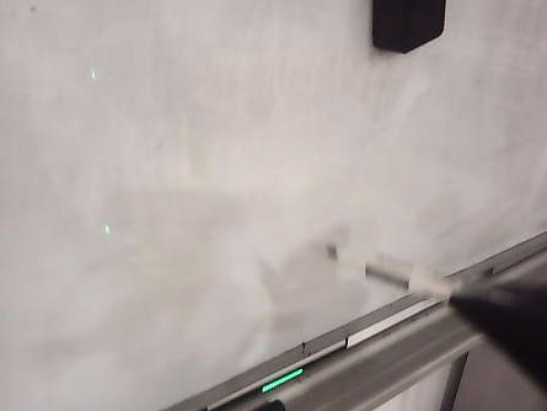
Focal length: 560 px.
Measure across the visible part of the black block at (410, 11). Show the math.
Physical size ≈ 5.6 cm
Endpoints: (371, 11), (445, 11)
Apparent size = 445 - 371 = 74 px
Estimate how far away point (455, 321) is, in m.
0.64
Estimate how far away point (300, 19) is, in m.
0.36
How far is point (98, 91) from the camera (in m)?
0.29
